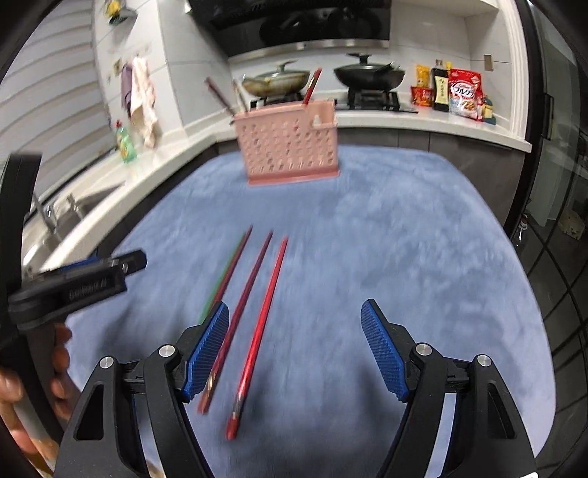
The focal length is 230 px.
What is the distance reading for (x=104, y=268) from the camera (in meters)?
0.102

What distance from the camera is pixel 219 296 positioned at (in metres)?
0.240

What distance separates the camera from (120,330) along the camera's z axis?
0.214 m

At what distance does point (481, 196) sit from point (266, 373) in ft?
3.414

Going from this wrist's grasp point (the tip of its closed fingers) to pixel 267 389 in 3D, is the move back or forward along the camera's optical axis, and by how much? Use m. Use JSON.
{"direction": "forward", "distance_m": 0.034}

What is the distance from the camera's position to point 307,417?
142mm

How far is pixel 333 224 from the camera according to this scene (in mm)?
317

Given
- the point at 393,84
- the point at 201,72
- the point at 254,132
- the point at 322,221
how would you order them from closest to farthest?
the point at 322,221, the point at 254,132, the point at 393,84, the point at 201,72

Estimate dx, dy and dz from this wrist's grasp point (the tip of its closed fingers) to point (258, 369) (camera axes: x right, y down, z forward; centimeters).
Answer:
(-3.4, 7.1, 4.9)

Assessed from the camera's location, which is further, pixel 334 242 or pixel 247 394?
pixel 334 242

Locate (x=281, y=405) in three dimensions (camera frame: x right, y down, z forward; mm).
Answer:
(-11, 128, 152)

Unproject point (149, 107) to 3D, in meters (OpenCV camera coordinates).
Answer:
(-0.609, -0.582, 0.666)

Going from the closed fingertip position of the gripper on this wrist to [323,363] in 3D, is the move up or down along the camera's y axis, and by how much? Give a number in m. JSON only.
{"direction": "down", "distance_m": 0.063}

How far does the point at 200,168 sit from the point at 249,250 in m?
0.444

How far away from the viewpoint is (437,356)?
0.067 metres

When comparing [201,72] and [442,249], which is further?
[201,72]

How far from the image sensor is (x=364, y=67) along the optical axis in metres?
0.653

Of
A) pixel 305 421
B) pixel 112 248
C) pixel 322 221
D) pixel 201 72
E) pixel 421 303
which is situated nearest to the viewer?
pixel 305 421

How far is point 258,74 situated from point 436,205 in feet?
4.183

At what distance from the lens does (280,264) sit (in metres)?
0.269

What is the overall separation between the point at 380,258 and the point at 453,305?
0.340 feet

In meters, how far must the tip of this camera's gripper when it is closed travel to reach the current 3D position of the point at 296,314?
0.093

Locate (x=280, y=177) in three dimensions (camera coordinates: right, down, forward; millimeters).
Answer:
(-30, -136, 431)

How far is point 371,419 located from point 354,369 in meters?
0.048

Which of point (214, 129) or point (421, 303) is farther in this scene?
point (214, 129)

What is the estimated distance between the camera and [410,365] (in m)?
0.069

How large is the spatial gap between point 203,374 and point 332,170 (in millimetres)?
417
